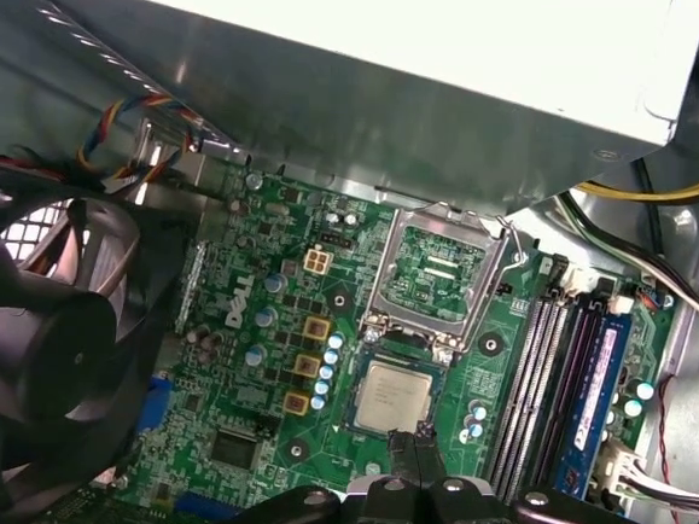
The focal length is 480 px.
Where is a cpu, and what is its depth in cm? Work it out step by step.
Location: (392, 397)
Edges: (359, 391), (426, 410)
Apparent size = √((426 - 359)² + (410 - 391)²) = 70 px
True size ≈ 3.3 cm
Depth = focal length · true size / apparent size = 480 · 3.3 / 70 = 22.6 cm
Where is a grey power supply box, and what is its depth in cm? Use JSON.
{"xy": [423, 41], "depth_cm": 8.7}
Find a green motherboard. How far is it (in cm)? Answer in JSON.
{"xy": [240, 391], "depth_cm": 22.9}
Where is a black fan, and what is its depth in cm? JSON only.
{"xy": [60, 356], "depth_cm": 12.6}
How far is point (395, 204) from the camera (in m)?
0.232
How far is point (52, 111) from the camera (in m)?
0.140
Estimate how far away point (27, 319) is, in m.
0.117
